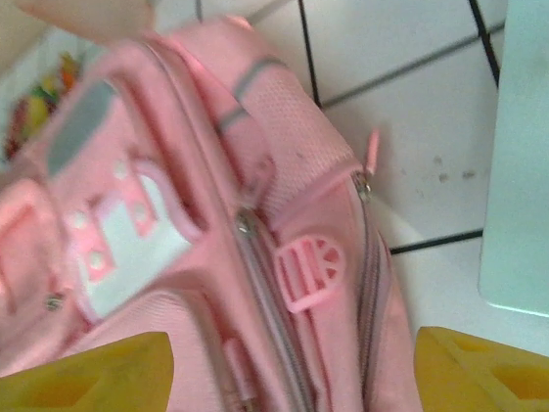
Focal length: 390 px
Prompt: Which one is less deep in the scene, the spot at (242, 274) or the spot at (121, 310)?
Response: spot at (242, 274)

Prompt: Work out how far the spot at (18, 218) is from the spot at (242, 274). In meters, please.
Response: 0.253

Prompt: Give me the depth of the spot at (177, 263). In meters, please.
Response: 0.232

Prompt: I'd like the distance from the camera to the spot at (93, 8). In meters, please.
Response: 0.338

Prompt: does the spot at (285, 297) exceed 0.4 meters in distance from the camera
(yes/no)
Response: no

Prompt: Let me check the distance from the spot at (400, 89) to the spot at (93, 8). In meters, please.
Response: 0.279

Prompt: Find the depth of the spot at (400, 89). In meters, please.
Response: 0.218

